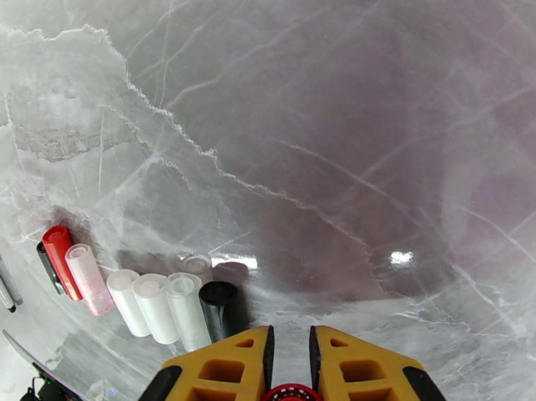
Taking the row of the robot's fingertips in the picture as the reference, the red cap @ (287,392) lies below it.
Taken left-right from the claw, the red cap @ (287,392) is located 0.3 centimetres left.
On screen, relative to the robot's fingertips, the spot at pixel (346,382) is lower.
